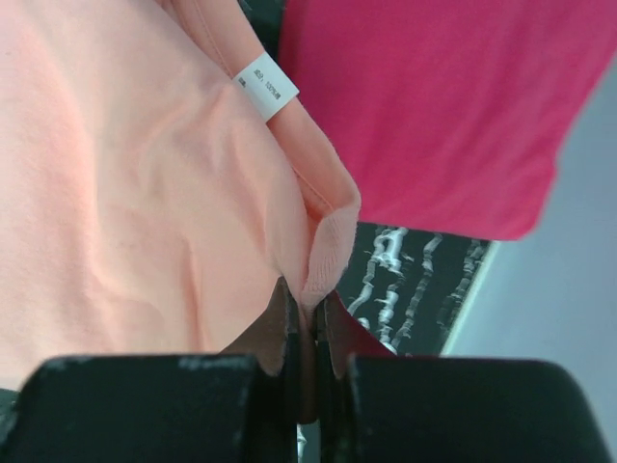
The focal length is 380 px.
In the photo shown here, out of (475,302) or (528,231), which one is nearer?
(528,231)

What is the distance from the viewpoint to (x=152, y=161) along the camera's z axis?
0.519ft

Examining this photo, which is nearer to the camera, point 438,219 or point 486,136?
point 486,136

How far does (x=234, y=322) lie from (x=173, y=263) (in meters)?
0.040

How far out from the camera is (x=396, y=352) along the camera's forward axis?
1.088ft

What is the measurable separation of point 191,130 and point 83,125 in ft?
0.162

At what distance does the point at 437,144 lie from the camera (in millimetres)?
236

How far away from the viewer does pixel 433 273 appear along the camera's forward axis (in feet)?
1.013

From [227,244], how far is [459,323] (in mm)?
264

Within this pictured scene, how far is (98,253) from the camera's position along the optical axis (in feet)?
0.585

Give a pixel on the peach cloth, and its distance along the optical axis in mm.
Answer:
(136,192), 165 mm

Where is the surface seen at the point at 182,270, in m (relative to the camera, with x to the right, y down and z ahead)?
(-0.059, 0.016, 0.173)

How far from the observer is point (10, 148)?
6.47 inches

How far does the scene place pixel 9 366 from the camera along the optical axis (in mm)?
198

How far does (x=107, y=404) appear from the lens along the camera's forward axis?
0.031 meters

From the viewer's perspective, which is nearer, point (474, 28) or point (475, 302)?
point (474, 28)

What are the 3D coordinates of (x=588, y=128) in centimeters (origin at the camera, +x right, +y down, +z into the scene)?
(22.8, -8.8, 30.8)

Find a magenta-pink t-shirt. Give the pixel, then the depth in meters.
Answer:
(424, 106), 0.223 meters

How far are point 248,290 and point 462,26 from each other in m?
0.187
